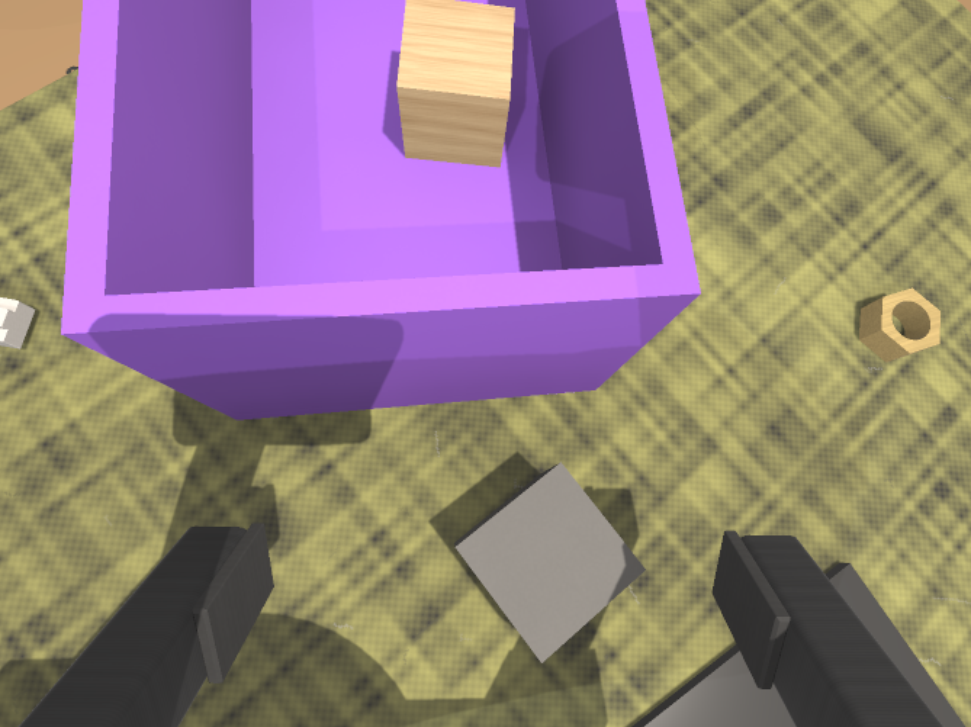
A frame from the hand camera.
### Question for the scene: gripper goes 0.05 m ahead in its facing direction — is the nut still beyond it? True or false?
true

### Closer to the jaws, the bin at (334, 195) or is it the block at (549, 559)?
Looks like the block.

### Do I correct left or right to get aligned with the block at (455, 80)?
That's left.

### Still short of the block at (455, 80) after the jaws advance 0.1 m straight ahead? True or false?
false

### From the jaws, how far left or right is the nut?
0.134 m right, approximately.

